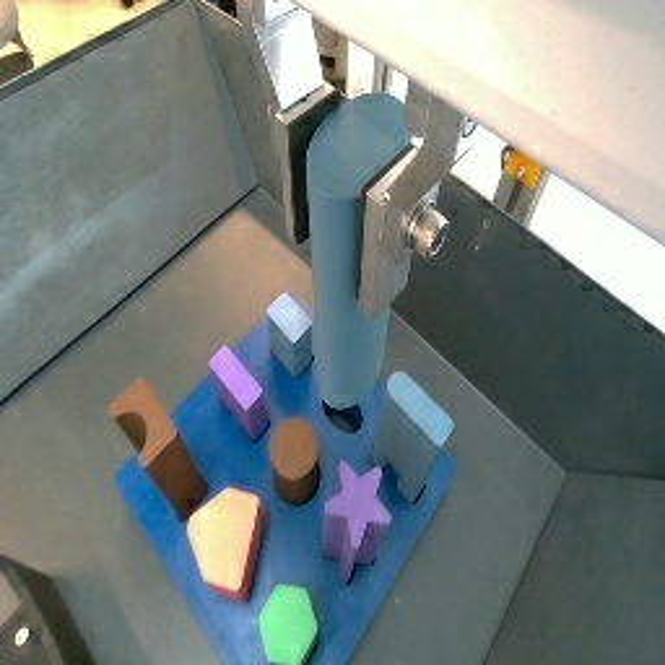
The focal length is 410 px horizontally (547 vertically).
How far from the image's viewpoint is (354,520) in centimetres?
25.9

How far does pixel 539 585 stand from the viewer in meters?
0.368

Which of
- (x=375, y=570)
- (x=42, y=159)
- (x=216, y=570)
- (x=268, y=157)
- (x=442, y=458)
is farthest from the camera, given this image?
(x=268, y=157)

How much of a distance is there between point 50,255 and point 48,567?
0.255m

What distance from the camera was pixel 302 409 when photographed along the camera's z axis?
402 mm

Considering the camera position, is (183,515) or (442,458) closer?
(183,515)

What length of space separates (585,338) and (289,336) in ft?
0.898

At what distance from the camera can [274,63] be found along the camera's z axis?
0.120 m

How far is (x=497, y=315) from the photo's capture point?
0.424 m

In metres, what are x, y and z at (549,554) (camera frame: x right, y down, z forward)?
(0.213, 0.159, 0.382)

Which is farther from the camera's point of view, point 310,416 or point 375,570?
point 310,416

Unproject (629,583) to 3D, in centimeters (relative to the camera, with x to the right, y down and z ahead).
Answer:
(24.5, 15.2, 32.3)

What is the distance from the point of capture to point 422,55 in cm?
7.5

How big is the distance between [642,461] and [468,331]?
181mm

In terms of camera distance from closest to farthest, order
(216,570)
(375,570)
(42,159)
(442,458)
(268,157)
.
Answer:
1. (216,570)
2. (375,570)
3. (442,458)
4. (42,159)
5. (268,157)

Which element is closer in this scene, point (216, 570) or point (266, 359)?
point (216, 570)

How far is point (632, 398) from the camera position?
0.361 metres

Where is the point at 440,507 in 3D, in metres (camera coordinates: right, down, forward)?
(0.118, 0.135, 0.413)

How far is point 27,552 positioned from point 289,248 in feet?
1.251

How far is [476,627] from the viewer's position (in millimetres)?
368

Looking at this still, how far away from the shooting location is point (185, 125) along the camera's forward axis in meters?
0.546

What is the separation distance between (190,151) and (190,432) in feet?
1.013

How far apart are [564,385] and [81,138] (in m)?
0.573
